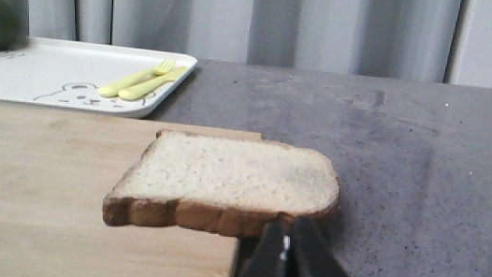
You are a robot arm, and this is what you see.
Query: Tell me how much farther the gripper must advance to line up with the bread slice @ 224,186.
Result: 15.9 centimeters
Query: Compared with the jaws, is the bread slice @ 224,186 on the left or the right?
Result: left
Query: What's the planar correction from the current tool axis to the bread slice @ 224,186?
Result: left: 4.2 centimeters, down: 6.4 centimeters
